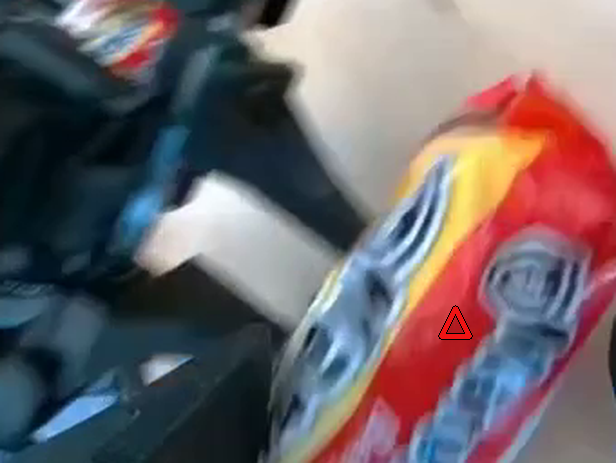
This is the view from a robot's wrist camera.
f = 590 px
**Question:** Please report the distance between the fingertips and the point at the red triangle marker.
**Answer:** Approximately 0.020 m.

